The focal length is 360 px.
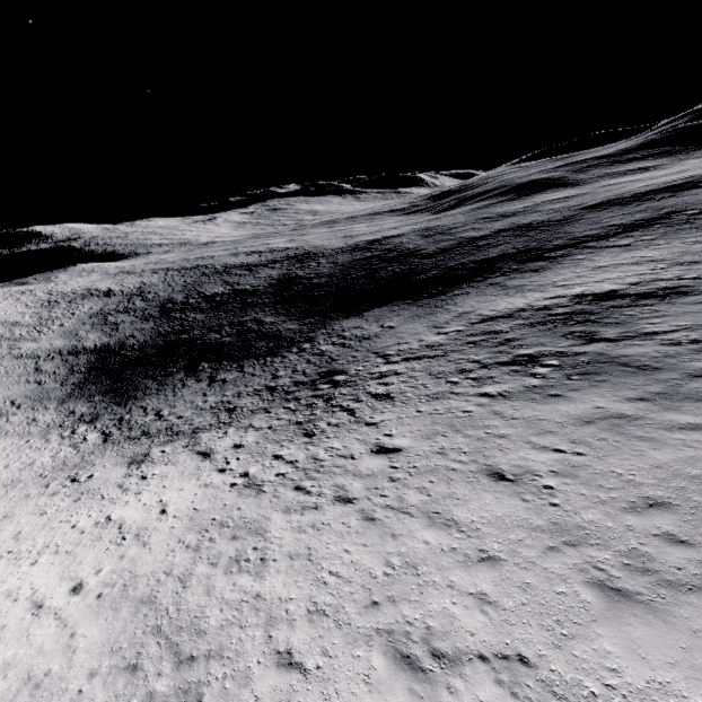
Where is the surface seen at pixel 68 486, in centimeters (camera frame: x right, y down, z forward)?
(-1746, 841, 2234)

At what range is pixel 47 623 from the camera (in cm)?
1010

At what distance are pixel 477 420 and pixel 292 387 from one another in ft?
55.8

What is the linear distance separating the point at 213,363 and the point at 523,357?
110 ft

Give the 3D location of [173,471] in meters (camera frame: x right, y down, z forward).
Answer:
(-9.86, 6.68, 20.07)

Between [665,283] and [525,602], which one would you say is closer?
[525,602]

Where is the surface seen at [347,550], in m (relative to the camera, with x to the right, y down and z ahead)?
(-0.11, 5.43, 9.88)

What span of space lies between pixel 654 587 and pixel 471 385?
461 inches

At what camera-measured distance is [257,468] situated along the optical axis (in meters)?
17.0

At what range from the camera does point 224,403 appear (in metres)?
30.5

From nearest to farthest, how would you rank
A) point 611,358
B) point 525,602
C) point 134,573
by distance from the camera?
point 525,602
point 134,573
point 611,358

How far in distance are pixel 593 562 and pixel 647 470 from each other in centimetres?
363

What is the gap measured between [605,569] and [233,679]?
25.3 ft

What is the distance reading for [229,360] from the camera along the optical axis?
136 ft

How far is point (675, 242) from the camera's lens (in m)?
28.7

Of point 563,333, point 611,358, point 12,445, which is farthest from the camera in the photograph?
point 12,445

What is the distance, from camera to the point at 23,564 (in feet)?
45.5

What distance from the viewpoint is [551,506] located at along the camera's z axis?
9282 mm

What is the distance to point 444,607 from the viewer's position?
7.46 metres

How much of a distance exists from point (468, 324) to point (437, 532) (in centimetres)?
2051

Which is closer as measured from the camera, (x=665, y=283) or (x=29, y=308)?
(x=665, y=283)

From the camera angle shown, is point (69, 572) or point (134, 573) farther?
point (69, 572)

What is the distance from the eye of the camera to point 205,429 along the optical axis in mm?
25829
